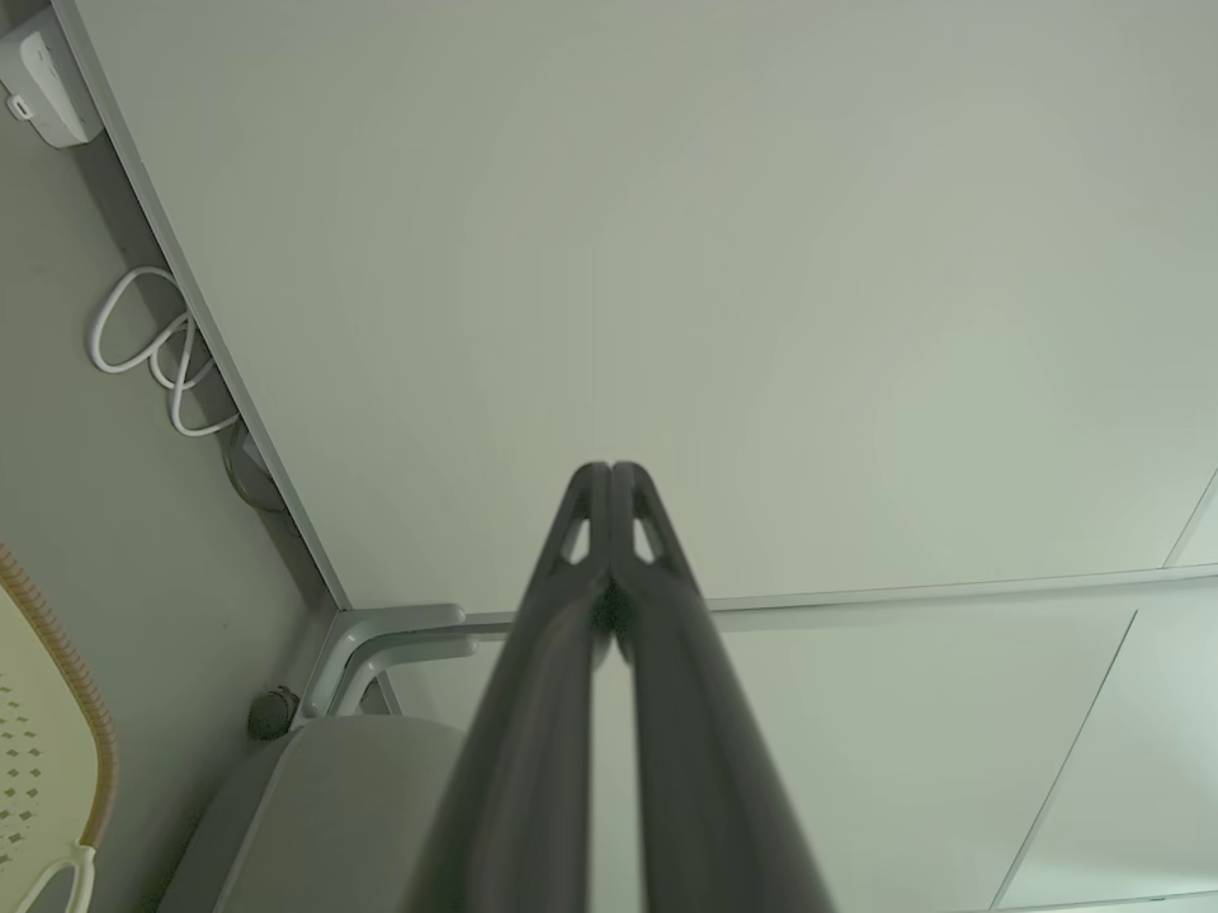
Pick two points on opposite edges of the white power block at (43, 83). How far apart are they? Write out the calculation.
Real span: about 6.3 cm
Opposite edges: (6, 100), (77, 69)
Apparent span = sqrt((77 - 6)^2 + (100 - 69)^2) = 77 px
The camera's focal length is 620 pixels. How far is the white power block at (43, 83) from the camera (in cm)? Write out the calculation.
Depth = focal length * real span / apparent span = 620 * 6.3 / 77 = 50.7 cm
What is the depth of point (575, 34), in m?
0.51
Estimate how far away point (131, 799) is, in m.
0.58
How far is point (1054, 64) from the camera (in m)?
0.52
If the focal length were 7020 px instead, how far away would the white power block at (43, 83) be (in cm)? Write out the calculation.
Depth = focal length * real span / apparent span = 7020 * 6.3 / 77 = 574.4 cm
